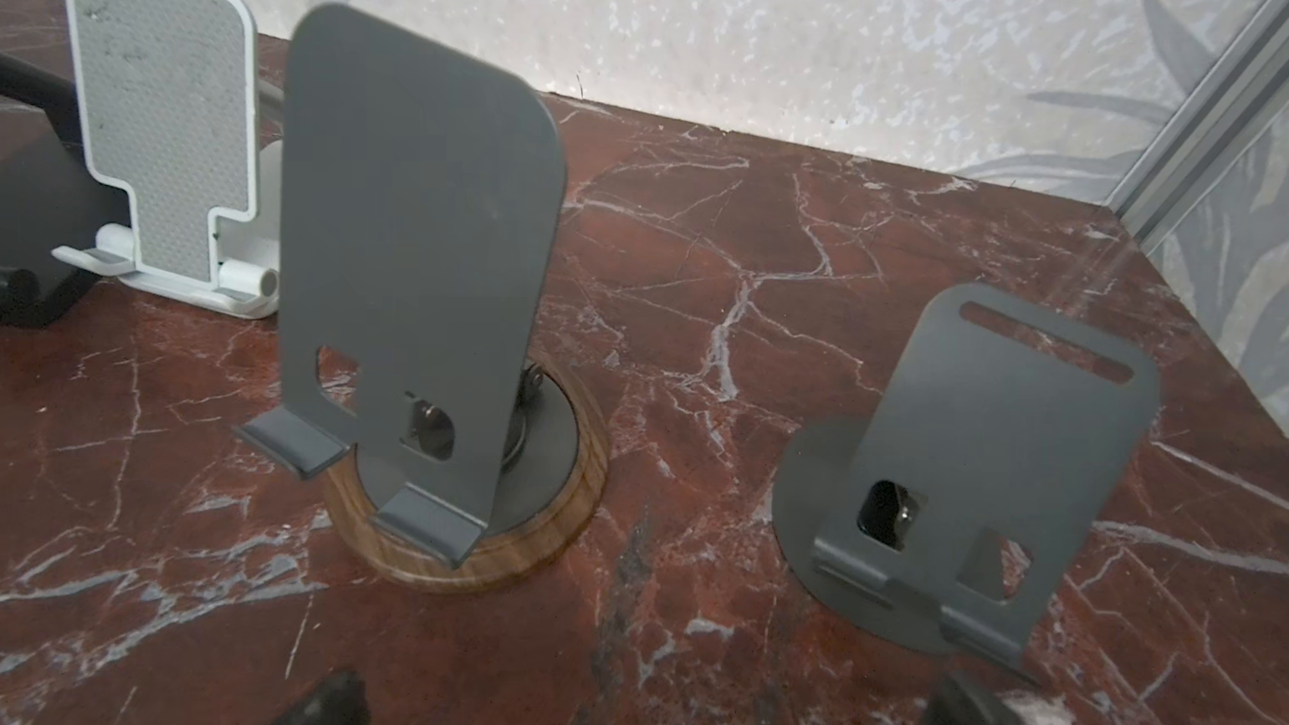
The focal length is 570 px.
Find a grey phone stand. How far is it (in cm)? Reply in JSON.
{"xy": [987, 457], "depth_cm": 14.9}
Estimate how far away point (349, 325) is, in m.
0.137
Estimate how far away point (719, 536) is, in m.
0.192
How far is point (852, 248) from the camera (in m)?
0.316
